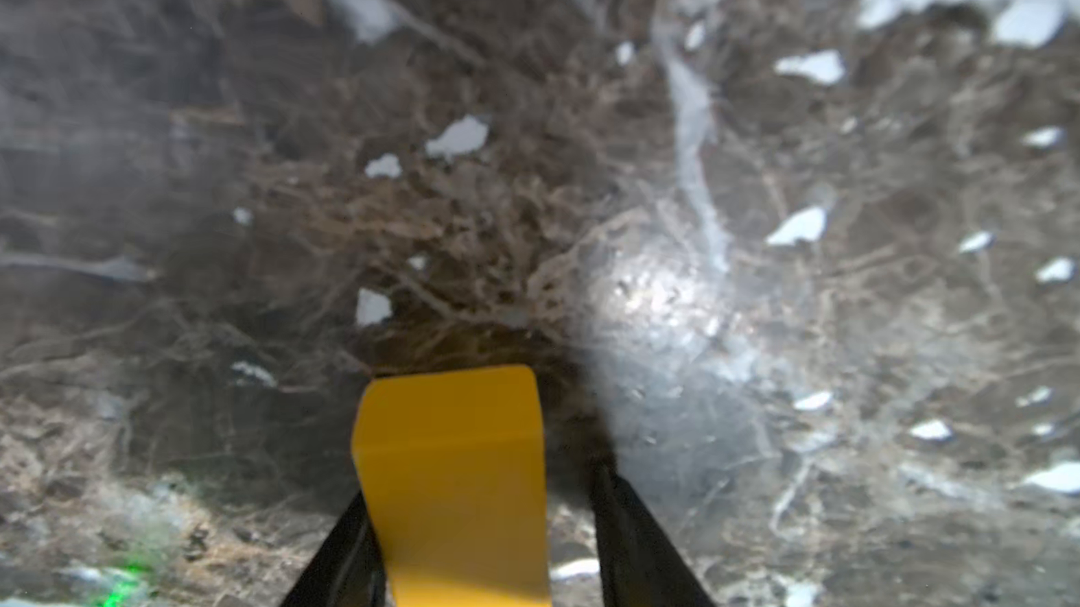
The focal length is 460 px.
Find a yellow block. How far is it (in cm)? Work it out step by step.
Position in the image: (449, 431)
Endpoints: (371, 521), (546, 511)
Apparent size = sqrt((546 - 371)**2 + (521 - 511)**2) = 175 px
True size ~ 2.9 cm
Depth = focal length * true size / apparent size = 460 * 2.9 / 175 = 7.6 cm
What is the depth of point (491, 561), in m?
0.08
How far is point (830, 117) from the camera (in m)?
0.06
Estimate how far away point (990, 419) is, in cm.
8.7
